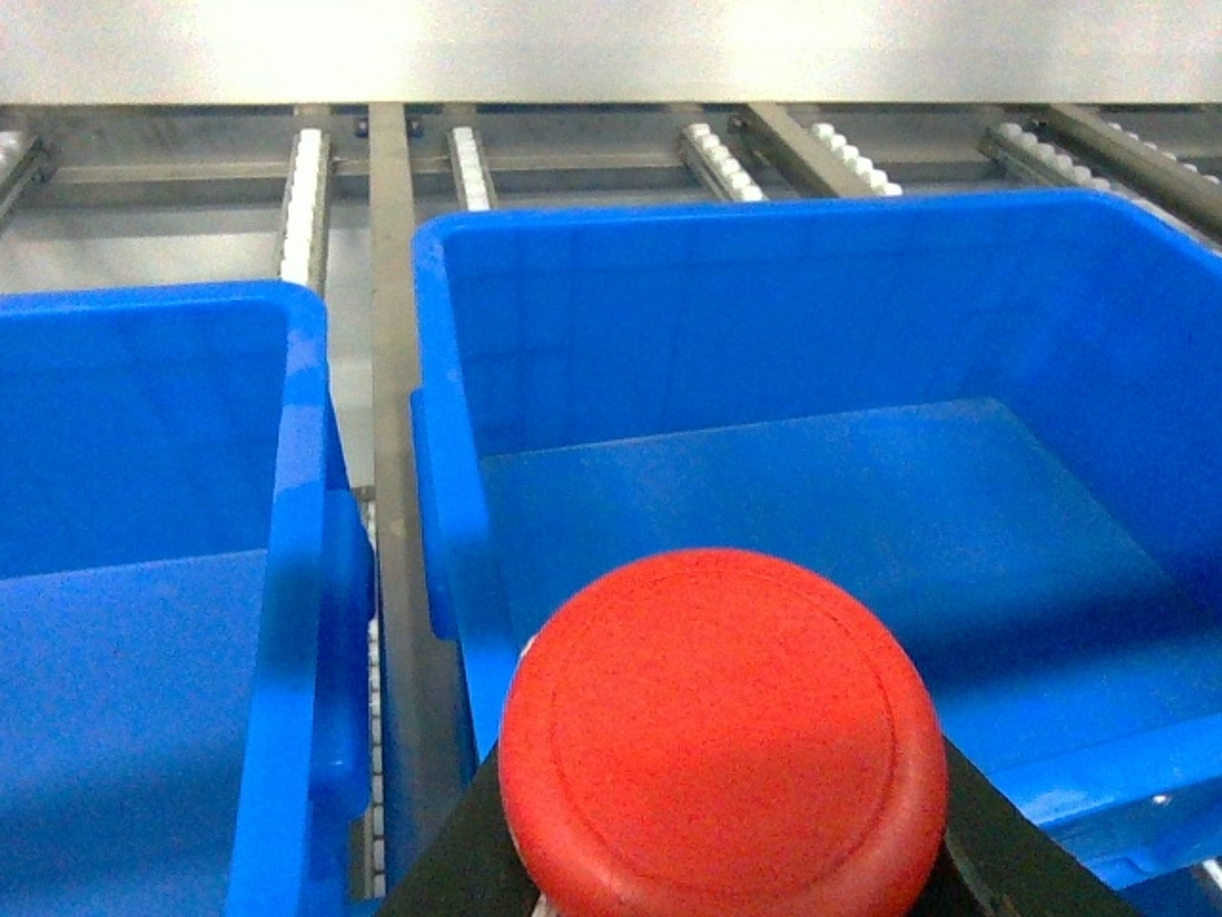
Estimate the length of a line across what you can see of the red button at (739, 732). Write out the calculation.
Physical size ≈ 3.8 cm
Endpoints: (501, 732), (940, 732)
Apparent size = 940 - 501 = 439 px
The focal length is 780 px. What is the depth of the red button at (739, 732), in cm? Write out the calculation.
Depth = focal length * physical size / apparent size = 780 * 3.8 / 439 = 6.8 cm
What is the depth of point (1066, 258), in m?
0.487
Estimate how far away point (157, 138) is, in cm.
84.0
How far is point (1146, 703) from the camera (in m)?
0.413
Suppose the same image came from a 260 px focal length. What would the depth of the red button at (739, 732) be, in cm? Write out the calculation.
Depth = focal length * physical size / apparent size = 260 * 3.8 / 439 = 2.3 cm
